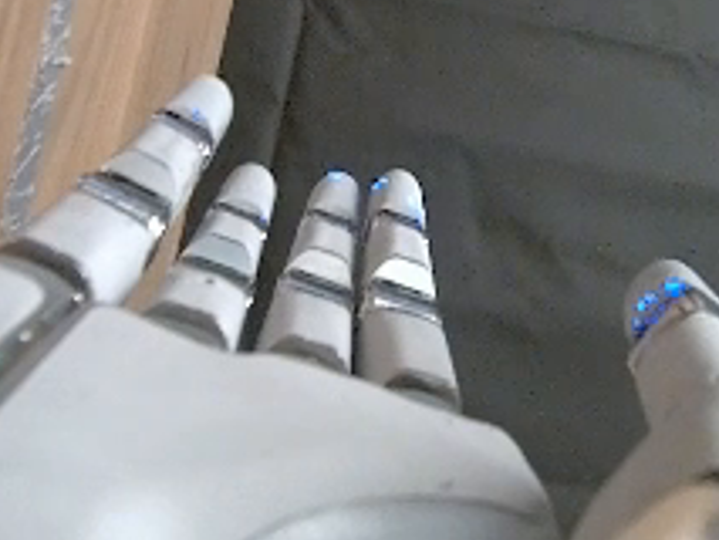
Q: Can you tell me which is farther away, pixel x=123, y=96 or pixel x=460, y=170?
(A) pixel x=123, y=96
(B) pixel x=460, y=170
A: B
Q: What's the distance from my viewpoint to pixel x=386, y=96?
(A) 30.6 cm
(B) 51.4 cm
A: B
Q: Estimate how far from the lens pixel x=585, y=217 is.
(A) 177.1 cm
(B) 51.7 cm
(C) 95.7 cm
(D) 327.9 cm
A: B
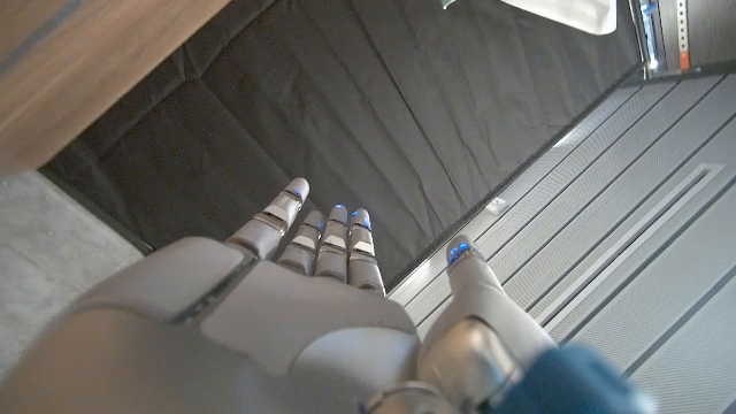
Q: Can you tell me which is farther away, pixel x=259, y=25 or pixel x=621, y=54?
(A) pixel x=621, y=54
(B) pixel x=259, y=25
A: A
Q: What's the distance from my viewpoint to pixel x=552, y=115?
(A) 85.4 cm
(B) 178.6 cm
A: A
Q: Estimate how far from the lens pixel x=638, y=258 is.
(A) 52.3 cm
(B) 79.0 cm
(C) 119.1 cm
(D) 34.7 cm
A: C
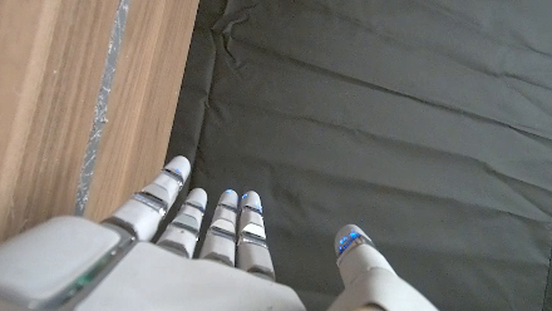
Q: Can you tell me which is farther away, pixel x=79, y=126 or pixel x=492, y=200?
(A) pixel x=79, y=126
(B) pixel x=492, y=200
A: B
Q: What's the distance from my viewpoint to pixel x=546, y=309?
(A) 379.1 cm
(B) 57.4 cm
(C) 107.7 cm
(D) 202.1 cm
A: B
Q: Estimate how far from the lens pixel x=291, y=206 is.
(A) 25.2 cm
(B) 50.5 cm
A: B
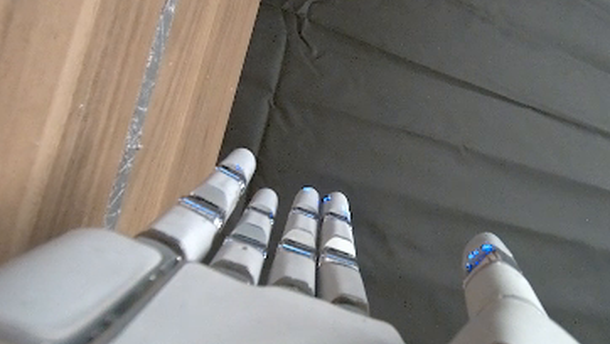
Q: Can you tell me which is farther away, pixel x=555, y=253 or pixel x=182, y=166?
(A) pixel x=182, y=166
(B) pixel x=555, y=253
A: B
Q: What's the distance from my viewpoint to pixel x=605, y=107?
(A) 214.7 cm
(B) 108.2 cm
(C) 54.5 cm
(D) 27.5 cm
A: C
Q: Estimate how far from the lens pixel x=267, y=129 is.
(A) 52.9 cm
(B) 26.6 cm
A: A
